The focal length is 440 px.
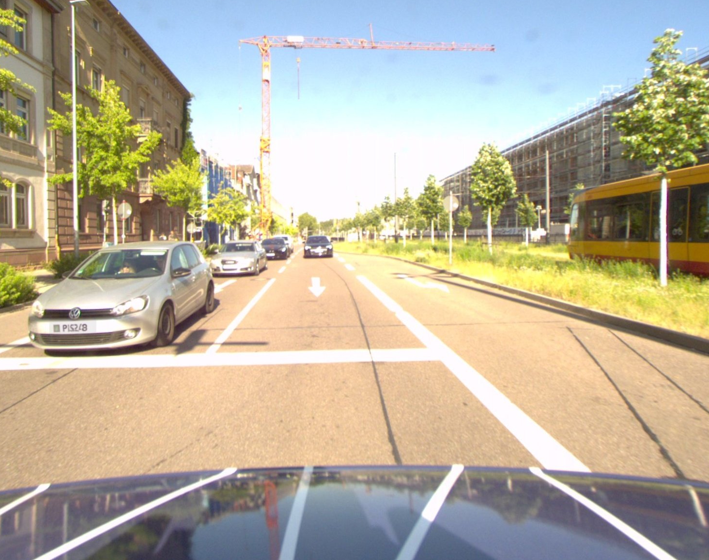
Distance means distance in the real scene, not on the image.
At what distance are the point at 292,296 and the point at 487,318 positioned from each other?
5.25 meters

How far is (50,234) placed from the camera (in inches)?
730

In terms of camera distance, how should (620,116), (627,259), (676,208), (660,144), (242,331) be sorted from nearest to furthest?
1. (242,331)
2. (660,144)
3. (620,116)
4. (676,208)
5. (627,259)

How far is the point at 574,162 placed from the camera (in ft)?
256

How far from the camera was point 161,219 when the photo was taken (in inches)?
1296

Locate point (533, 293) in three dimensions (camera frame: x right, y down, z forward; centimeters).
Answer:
(385, 26, 1026)

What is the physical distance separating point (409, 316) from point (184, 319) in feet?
13.2

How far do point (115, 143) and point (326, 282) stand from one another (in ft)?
32.4

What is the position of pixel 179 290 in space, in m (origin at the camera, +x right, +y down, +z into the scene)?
(-2.79, 0.16, 6.72)

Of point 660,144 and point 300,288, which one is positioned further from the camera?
point 300,288

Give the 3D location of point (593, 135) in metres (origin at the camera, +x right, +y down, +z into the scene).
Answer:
(35.52, -22.14, 69.43)

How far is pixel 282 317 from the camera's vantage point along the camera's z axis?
347 inches

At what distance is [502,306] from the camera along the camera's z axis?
949 cm

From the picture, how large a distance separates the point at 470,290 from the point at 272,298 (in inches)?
201

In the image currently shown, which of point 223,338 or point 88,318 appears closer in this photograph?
point 88,318

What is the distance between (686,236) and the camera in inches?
532

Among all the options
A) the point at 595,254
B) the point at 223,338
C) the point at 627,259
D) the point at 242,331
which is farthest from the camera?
the point at 595,254

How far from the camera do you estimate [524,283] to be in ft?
37.5

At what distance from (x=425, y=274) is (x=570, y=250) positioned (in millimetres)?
7376

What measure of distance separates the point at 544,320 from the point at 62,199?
20.9 m

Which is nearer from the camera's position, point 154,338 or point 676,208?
point 154,338

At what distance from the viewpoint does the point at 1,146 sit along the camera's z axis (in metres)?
15.4

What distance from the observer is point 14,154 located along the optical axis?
16.1 metres
